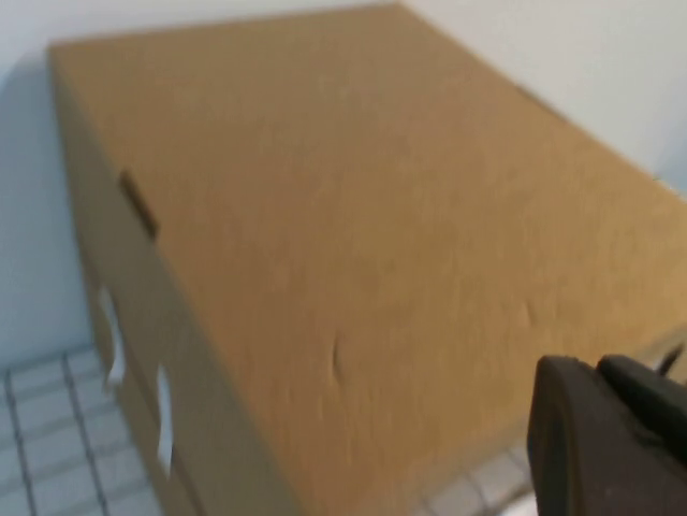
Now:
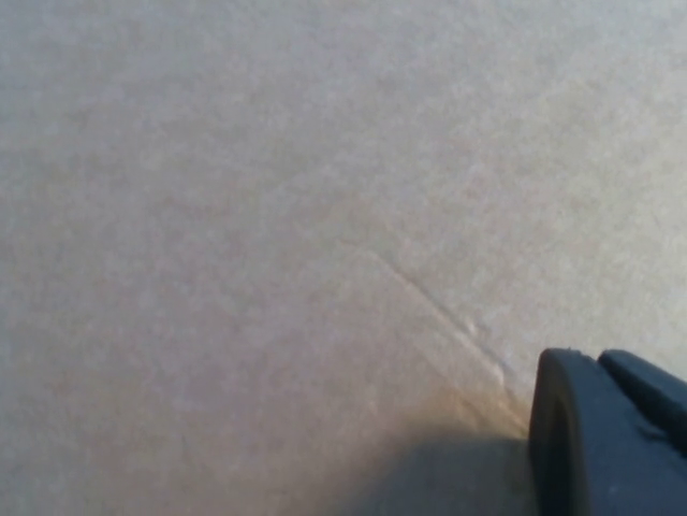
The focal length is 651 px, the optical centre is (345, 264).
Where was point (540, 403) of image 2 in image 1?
on the gripper
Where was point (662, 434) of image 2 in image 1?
on the gripper
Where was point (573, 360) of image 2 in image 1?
on the gripper
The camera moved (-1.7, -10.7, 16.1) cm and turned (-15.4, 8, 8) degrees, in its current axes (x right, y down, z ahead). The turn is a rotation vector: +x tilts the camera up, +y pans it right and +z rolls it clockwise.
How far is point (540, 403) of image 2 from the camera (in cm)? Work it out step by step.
Same point in image 1: it moves with the camera, so can't triangulate
Depth by eye: about 11.4 cm
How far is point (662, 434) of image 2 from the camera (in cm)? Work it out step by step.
Same point in image 1: it moves with the camera, so can't triangulate
Depth by eye: about 8.9 cm
